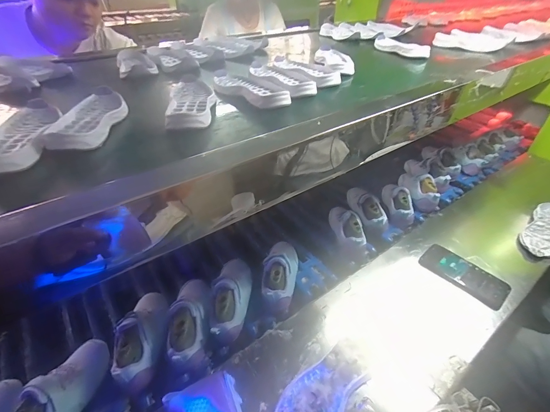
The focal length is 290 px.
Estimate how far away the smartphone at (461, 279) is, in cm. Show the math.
Edges: (426, 251), (505, 299)
Physical size parallel to the image plane ≈ 19.6 cm
Apparent size = √((505 - 426)² + (299 - 251)²) = 92 px
Depth = focal length · physical size / apparent size = 290 · 19.6 / 92 = 61.8 cm
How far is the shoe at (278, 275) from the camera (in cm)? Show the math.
Edges: (284, 241), (277, 318)
Physical size parallel to the image plane ≈ 16.4 cm
Apparent size = √((284 - 277)² + (318 - 241)²) = 77 px
Depth = focal length · physical size / apparent size = 290 · 16.4 / 77 = 61.8 cm
